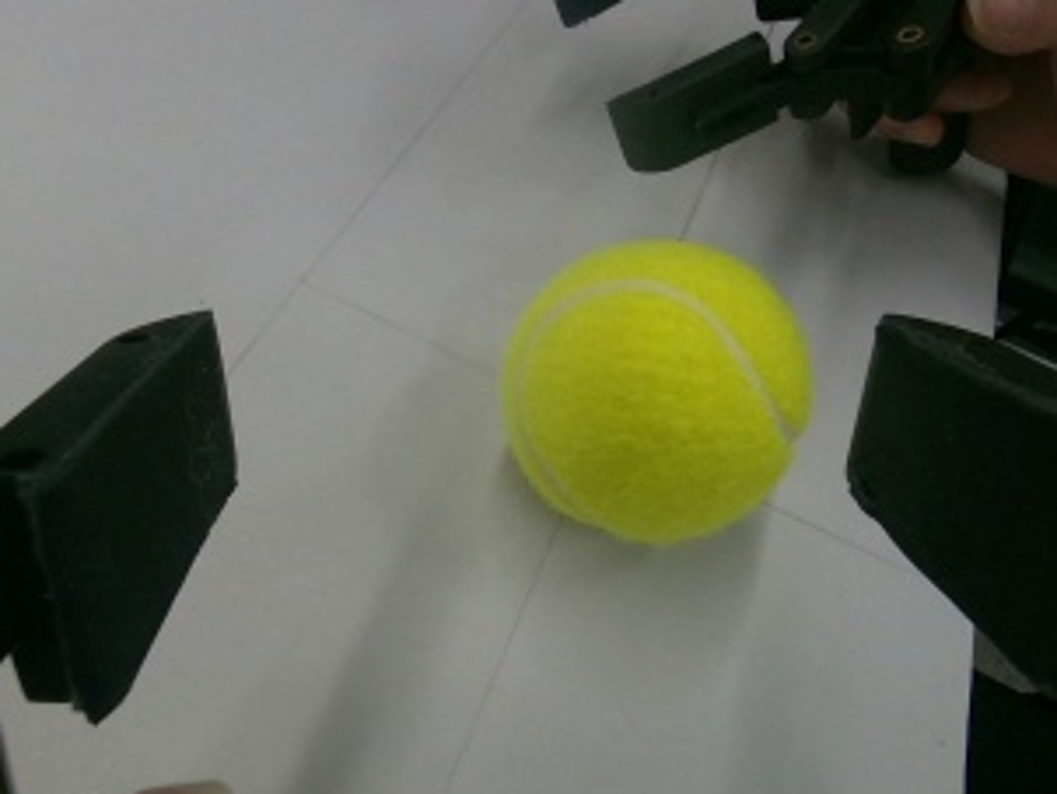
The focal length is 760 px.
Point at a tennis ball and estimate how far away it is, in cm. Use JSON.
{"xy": [656, 386], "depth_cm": 14.3}
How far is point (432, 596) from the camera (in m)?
0.176
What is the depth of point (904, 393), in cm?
9.0
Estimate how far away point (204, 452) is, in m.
0.090
